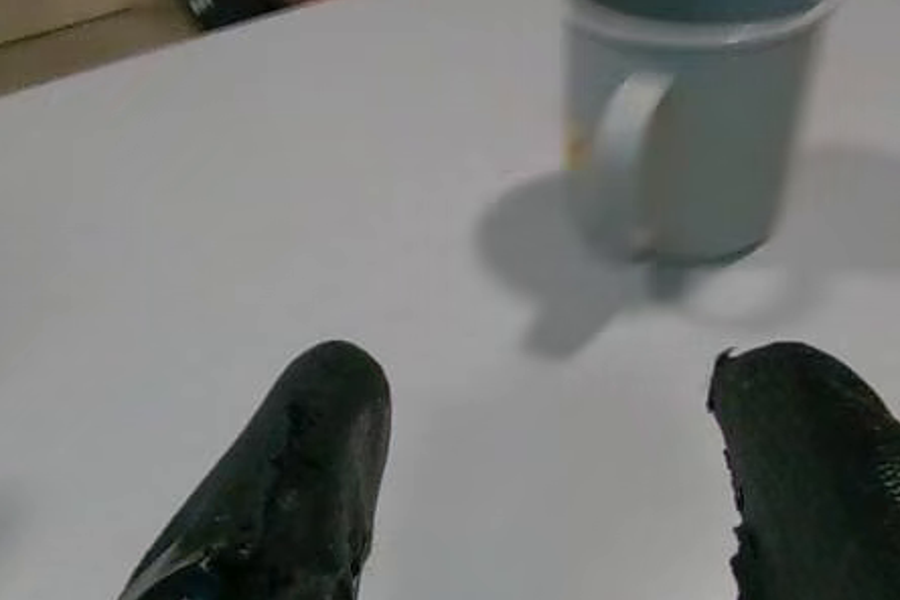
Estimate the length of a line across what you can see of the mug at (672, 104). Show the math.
Real size ≈ 7.2 cm
Endpoints: (565, 88), (797, 124)
Apparent size = √((797 - 565)² + (124 - 88)²) = 235 px
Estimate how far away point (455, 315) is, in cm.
26.5
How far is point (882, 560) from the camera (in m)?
0.063
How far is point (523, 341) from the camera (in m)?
0.253
